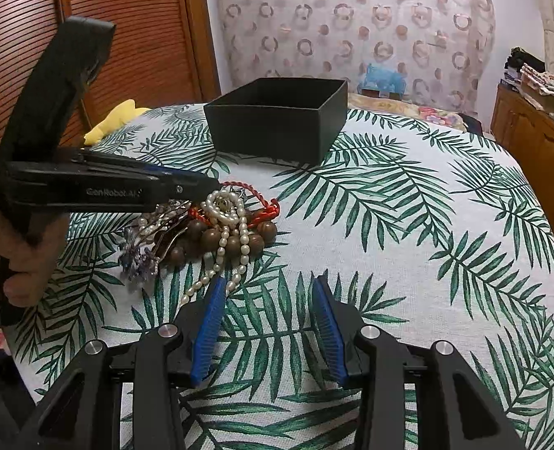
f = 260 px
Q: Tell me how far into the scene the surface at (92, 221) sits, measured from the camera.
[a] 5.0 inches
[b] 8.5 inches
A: b
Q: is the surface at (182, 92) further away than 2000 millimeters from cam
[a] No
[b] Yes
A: a
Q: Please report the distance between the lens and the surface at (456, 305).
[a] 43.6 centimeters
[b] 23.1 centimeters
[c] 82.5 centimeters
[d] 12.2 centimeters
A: d
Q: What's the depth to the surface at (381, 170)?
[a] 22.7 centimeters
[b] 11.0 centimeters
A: a
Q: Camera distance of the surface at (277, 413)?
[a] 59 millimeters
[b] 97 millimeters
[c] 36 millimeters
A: b
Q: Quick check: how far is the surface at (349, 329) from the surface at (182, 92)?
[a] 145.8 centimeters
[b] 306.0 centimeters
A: a
